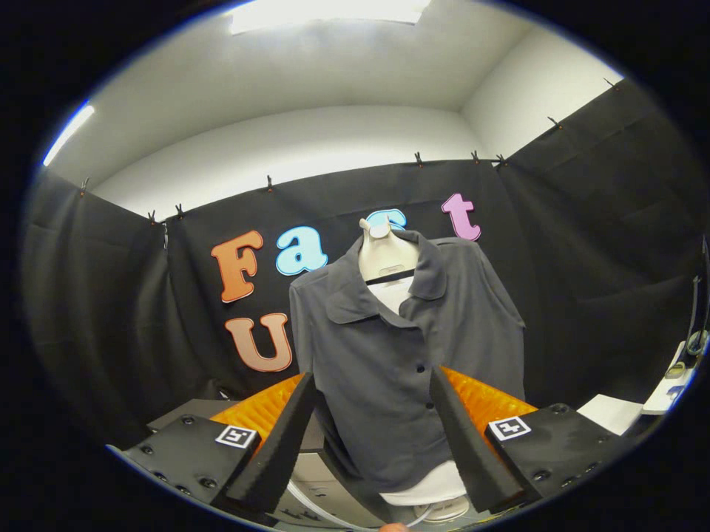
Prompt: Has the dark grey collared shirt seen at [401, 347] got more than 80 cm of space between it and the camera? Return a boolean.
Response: False

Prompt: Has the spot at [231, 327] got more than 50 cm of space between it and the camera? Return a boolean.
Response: True

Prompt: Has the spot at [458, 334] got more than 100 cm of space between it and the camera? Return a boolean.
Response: False

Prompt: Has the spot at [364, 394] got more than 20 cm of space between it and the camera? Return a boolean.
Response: True

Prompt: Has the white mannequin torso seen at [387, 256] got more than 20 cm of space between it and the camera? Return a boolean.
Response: True

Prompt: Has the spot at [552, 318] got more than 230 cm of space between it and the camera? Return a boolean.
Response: False

